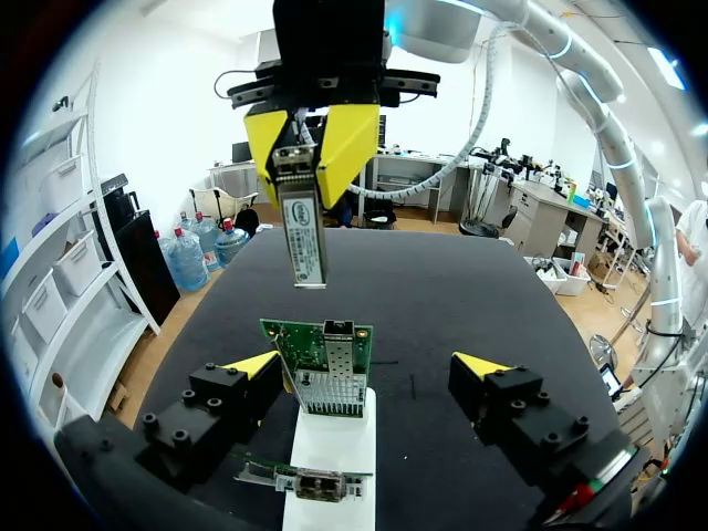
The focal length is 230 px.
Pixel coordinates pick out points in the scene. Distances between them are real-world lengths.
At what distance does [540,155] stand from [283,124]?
3.478 m

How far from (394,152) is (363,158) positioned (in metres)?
2.449

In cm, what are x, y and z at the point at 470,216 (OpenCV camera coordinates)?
(118.1, -60.6, 236.6)

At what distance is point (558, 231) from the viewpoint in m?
1.455

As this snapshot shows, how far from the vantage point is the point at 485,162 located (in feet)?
6.602

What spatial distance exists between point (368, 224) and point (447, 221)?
3.884 ft

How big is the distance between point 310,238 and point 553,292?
2.114 m

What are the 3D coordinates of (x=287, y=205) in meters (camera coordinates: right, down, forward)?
(-0.026, -0.022, 0.074)

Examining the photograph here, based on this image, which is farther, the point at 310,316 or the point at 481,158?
the point at 481,158

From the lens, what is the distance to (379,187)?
243.4 centimetres

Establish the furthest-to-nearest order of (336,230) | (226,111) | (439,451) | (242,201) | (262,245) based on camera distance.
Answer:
(226,111)
(242,201)
(336,230)
(262,245)
(439,451)

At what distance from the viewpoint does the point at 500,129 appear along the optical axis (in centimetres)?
212.5

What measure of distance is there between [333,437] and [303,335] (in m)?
0.138

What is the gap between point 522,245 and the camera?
156.7cm

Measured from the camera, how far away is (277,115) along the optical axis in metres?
0.072

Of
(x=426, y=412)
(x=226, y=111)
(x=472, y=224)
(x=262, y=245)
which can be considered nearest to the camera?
(x=426, y=412)

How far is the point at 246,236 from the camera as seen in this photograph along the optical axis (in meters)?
1.397

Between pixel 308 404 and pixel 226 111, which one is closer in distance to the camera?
pixel 308 404

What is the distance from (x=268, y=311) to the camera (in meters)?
0.334

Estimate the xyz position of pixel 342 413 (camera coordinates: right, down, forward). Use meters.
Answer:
(-0.021, 0.135, 0.190)

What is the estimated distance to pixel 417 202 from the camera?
2.833 meters

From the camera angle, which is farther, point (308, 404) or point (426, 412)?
point (426, 412)

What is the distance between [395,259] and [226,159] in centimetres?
281.7
